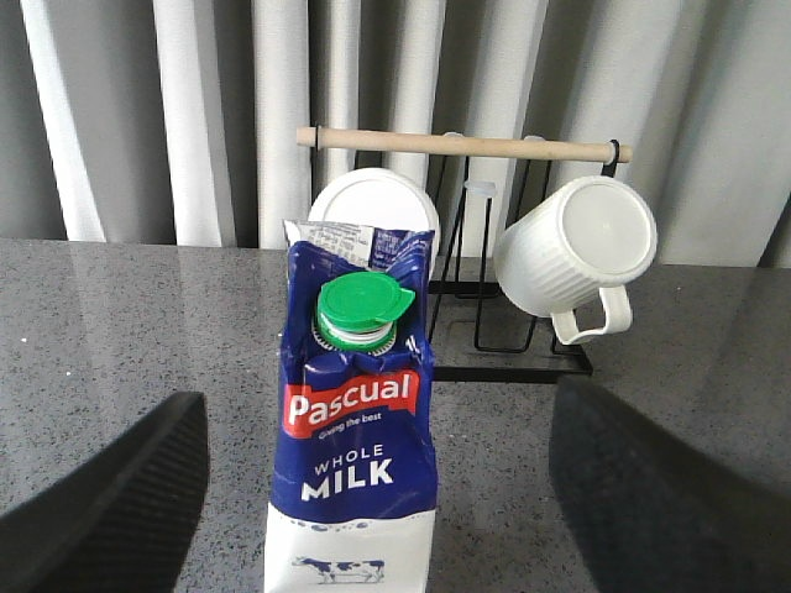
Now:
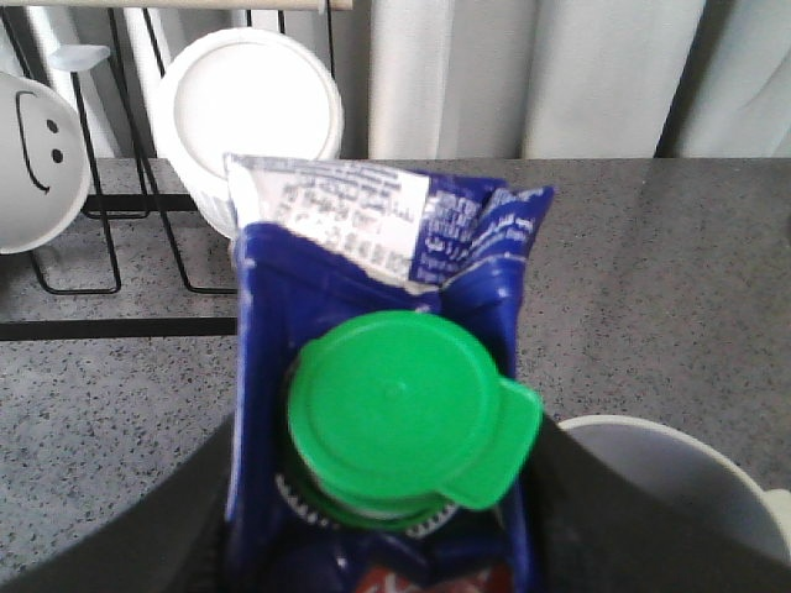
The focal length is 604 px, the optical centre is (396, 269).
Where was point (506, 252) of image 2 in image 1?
moved
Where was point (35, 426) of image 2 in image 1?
hidden
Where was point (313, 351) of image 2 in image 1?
moved
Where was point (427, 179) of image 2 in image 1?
moved
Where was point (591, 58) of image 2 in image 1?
[717, 194]
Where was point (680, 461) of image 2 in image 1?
out of view
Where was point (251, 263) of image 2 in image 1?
moved
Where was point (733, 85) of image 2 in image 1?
out of view
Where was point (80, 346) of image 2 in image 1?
hidden
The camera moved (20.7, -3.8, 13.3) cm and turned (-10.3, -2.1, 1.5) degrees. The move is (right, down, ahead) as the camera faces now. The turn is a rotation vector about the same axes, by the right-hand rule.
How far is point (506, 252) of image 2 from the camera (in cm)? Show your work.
Match in image 1: it moved, so can't triangulate
Estimated depth ≈ 8.8 cm
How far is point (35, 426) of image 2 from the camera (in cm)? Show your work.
Match in image 1: hidden, so can't triangulate
Estimated depth ≈ 30.2 cm
